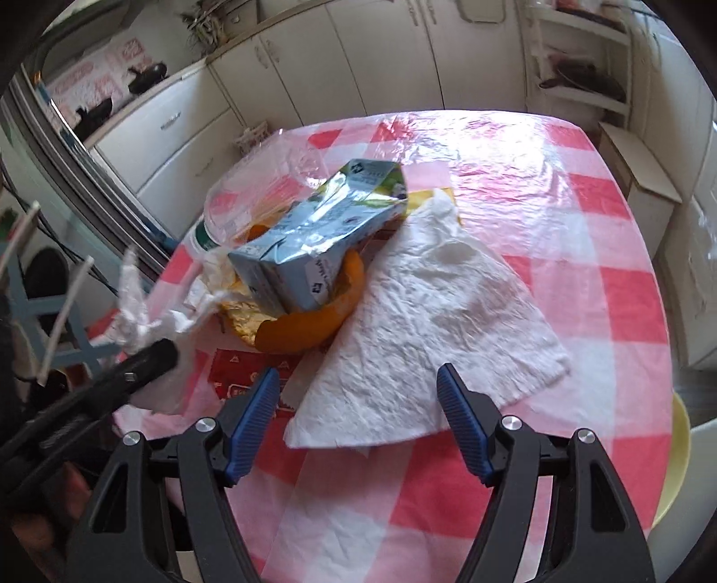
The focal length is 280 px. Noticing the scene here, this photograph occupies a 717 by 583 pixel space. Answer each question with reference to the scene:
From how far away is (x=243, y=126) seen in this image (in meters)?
1.276

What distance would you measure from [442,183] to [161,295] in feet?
1.061

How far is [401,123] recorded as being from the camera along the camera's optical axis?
0.999 ft

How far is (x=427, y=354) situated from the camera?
0.419ft

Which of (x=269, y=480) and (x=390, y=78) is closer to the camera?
(x=269, y=480)

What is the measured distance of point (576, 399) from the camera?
0.103 m

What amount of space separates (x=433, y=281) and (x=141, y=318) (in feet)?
0.557

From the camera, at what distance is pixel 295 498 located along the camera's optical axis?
0.396ft

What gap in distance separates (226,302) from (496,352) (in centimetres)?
16.9

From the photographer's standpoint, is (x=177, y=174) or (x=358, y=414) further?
(x=177, y=174)

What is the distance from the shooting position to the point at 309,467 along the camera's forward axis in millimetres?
130

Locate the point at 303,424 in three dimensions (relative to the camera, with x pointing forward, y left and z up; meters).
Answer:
(0.119, 0.026, -0.058)

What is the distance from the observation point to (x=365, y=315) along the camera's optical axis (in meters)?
0.143

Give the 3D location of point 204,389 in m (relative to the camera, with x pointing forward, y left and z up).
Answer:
(0.177, 0.116, -0.067)

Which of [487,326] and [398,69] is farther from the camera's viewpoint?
[398,69]

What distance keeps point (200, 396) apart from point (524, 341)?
222 mm

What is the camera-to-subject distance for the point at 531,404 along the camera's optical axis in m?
0.113

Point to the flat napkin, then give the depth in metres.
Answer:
[429,314], 0.137 metres
